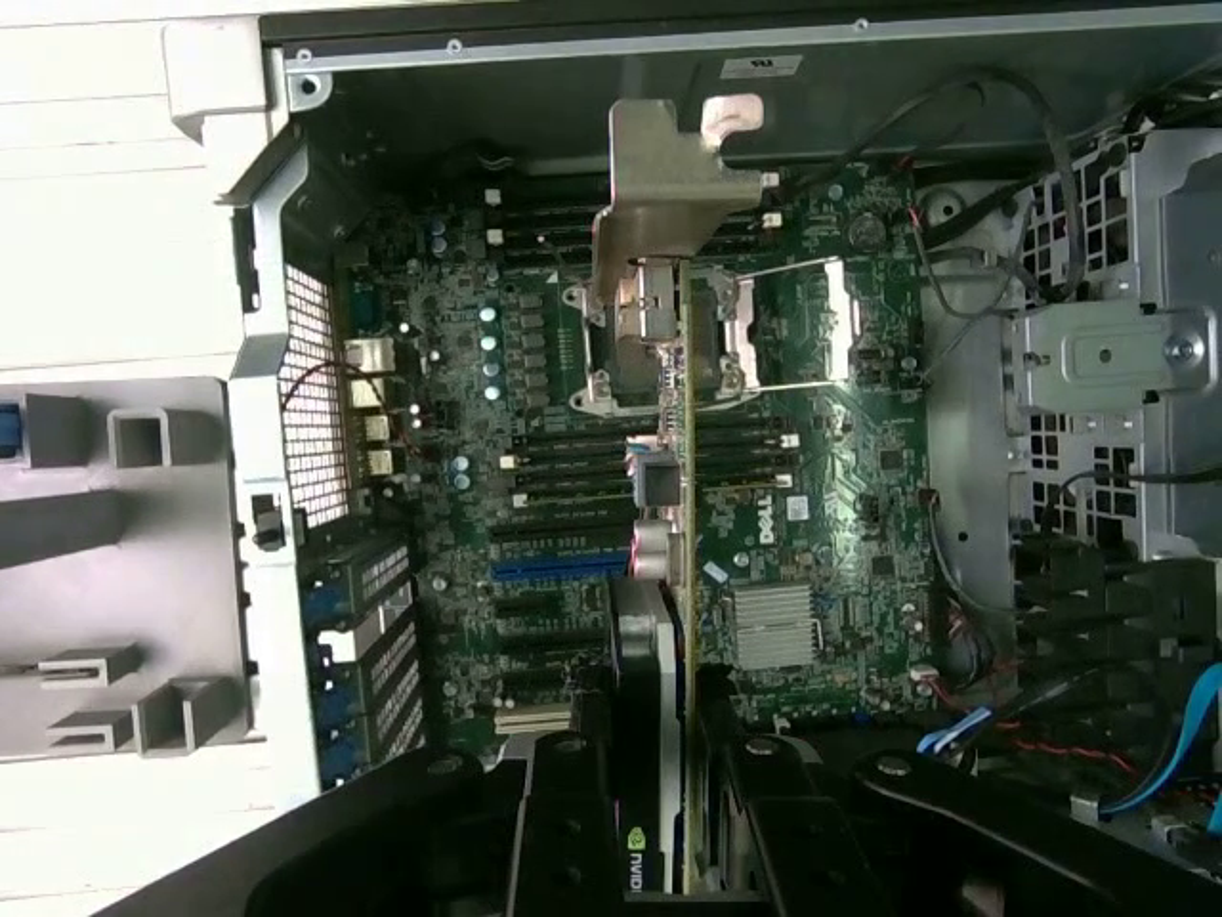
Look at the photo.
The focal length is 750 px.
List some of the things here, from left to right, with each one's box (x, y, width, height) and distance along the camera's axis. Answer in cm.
- green motherboard: [342, 166, 590, 592], 40.4 cm
- black cable: [787, 78, 198, 121], 39.4 cm
- black cable: [911, 153, 137, 36], 41.4 cm
- blue cable: [916, 707, 77, 48], 32.6 cm
- black cable: [924, 170, 120, 78], 41.4 cm
- black cable: [928, 239, 118, 65], 41.1 cm
- black cable: [951, 615, 46, 78], 41.9 cm
- black cable: [957, 661, 221, 145], 32.0 cm
- black cable: [964, 67, 122, 235], 32.2 cm
- black cable: [1041, 466, 181, 73], 33.5 cm
- blue cable: [1100, 663, 122, 172], 33.2 cm
- black cable: [1121, 84, 101, 52], 34.4 cm

